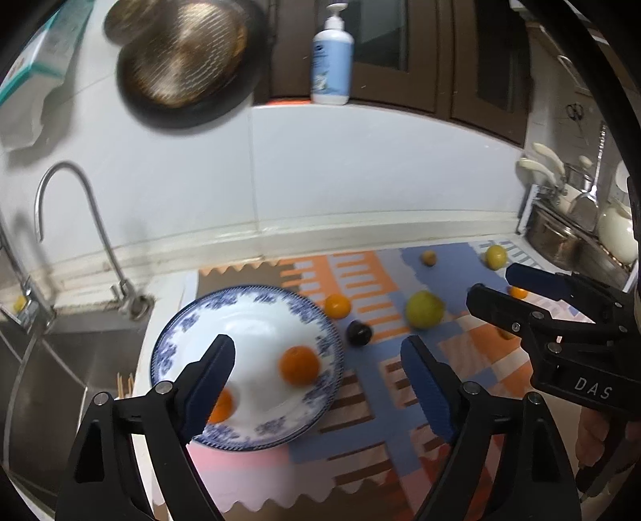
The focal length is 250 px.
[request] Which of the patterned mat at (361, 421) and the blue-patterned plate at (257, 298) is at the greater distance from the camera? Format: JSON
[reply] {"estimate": "blue-patterned plate"}
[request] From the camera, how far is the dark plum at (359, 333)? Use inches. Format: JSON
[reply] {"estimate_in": 10.4}
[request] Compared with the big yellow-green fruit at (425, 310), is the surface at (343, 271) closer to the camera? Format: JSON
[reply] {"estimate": false}
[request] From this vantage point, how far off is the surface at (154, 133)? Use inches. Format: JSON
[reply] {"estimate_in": 10.0}
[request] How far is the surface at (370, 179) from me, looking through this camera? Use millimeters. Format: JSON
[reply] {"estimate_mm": 393}
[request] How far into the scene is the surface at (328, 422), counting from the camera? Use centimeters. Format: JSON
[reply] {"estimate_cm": 20.0}
